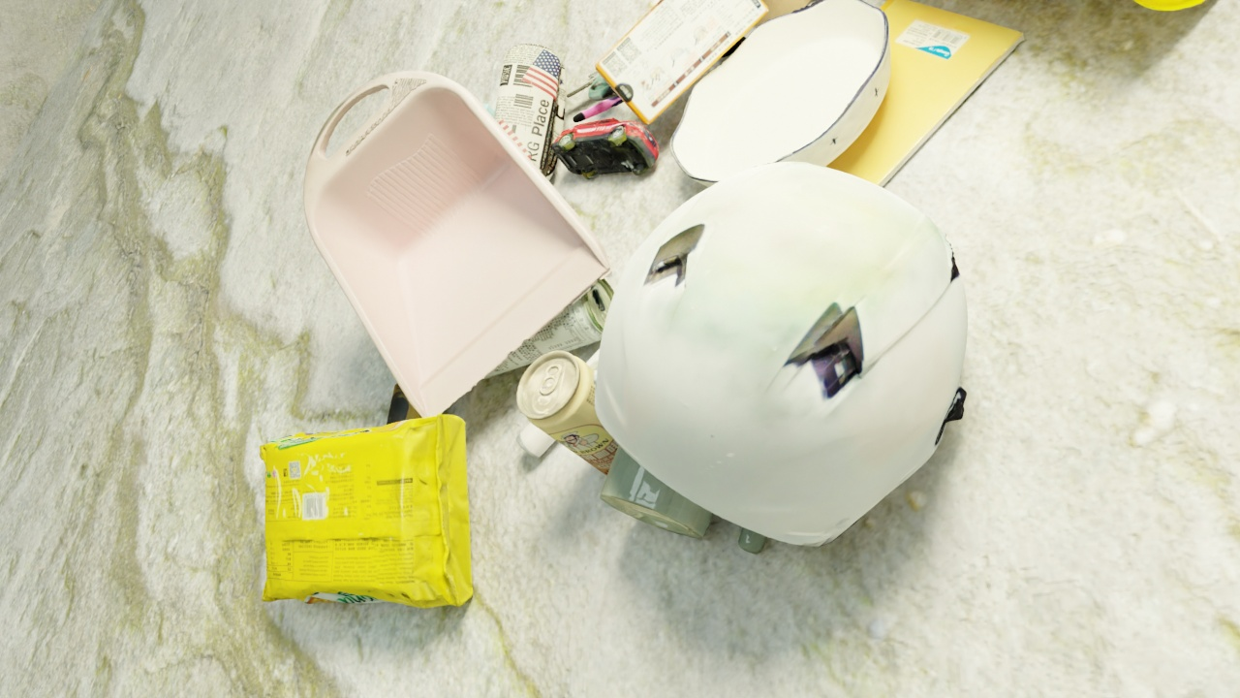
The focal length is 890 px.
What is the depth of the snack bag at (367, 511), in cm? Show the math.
Edge pixels: (265, 511), (469, 511)
True size ≈ 17.7 cm
Size in the image = 469 − 265 = 204 px
Distance from the camera = focal length × true size ÷ size in the image = 890 × 17.7 ÷ 204 = 77.2 cm
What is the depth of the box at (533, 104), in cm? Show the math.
Edge pixels: (548, 49), (533, 163)
True size ≈ 12.3 cm
Size in the image = √((548 − 533)² + (163 − 49)²) = 115 px
Distance from the camera = focal length × true size ÷ size in the image = 890 × 12.3 ÷ 115 = 95.2 cm
